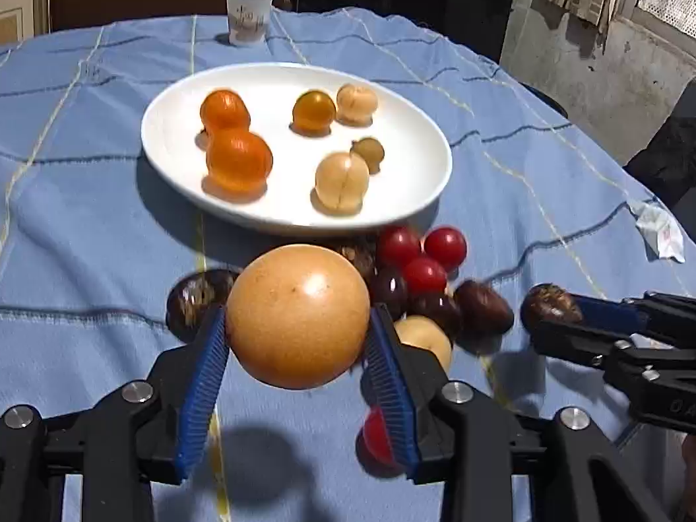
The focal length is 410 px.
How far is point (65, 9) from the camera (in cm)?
106.8
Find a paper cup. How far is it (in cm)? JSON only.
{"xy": [248, 2], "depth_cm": 50.8}
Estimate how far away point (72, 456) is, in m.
0.061
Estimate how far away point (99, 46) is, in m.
0.524
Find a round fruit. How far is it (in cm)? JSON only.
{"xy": [299, 306], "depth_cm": 10.4}
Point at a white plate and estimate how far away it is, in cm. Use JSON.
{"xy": [417, 169], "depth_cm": 33.0}
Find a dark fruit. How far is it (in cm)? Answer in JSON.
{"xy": [486, 312], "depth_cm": 20.6}
